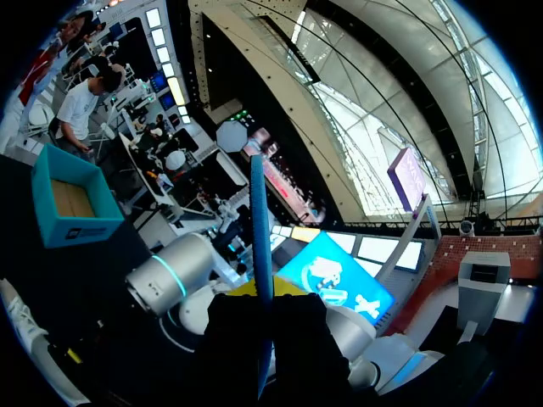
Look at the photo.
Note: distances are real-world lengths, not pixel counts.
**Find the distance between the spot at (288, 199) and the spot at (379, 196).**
Approximately 11.2 ft.

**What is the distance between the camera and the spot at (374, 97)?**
Approximately 11.6 ft.

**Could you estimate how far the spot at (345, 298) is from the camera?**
Approximately 4.4 ft.

